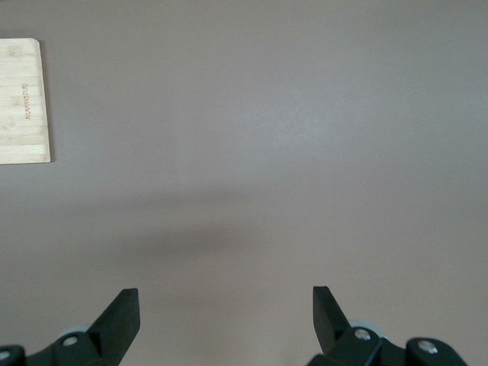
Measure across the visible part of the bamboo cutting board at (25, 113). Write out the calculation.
Physical span ≈ 24.1 cm
Opposite edges: (25, 39), (25, 162)
Apparent span = 162 − 39 = 123 px
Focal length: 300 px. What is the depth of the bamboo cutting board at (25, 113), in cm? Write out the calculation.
Distance = focal length × physical span ÷ apparent span = 300 × 24.1 ÷ 123 = 58.8 cm
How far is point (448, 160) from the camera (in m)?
0.596
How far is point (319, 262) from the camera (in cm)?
62.1
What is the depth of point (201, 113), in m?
0.591
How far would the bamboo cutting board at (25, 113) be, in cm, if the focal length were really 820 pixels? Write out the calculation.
Distance = focal length × physical span ÷ apparent span = 820 × 24.1 ÷ 123 = 160.7 cm
